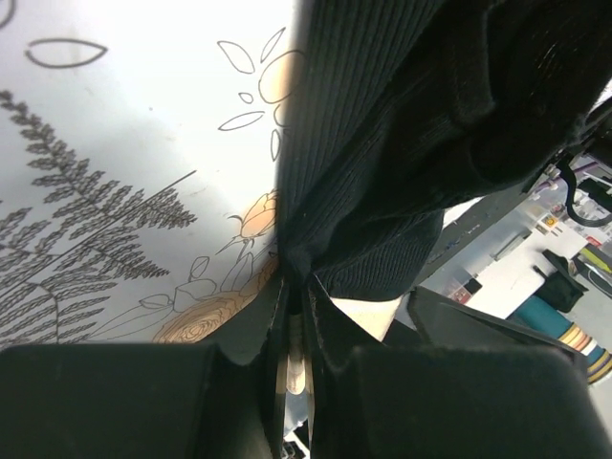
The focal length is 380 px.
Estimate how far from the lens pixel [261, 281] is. Somewhere near 14.5 cm.
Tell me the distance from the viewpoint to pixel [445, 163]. It's 11.6 cm away.
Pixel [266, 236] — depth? Somewhere near 12.3 cm.
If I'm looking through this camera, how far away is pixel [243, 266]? 12.8 cm.
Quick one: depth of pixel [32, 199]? Roughly 6.4 cm.
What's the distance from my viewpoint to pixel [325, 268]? Roughly 14.1 cm.
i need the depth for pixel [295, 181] 10.8 cm.
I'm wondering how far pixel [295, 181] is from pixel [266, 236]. approx 2.4 cm
